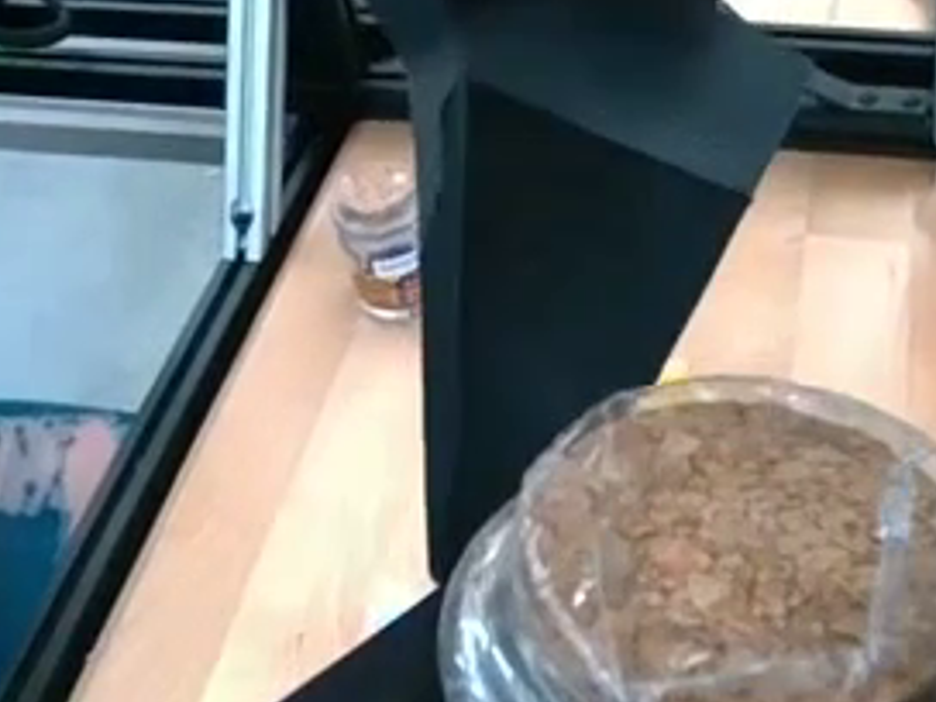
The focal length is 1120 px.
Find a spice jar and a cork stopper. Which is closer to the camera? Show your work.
Spice jar: pixel (373, 194), depth ~ 45.3 cm
Cork stopper: pixel (748, 511), depth ~ 8.2 cm
Compare the depths: 8.2 < 45.3
Closer to the camera: cork stopper
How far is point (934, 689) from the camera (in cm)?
7.4
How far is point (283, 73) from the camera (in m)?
0.52
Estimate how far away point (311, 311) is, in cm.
50.0
